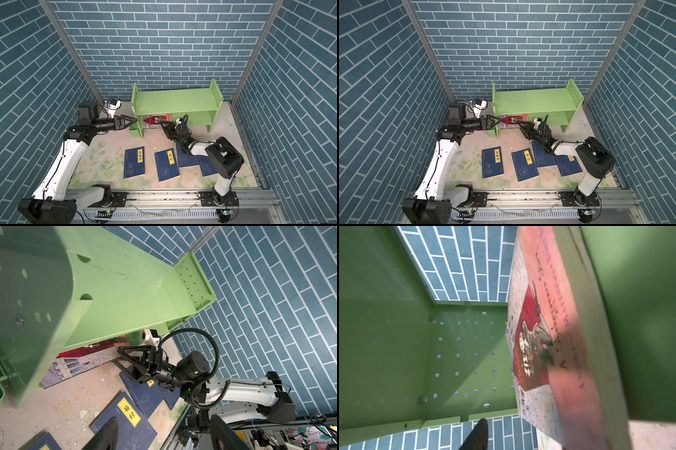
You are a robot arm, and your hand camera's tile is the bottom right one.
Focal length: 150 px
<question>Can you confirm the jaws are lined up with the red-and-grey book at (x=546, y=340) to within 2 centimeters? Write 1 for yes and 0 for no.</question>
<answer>0</answer>
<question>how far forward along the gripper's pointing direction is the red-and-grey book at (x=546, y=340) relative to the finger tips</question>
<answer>2.1 centimeters</answer>
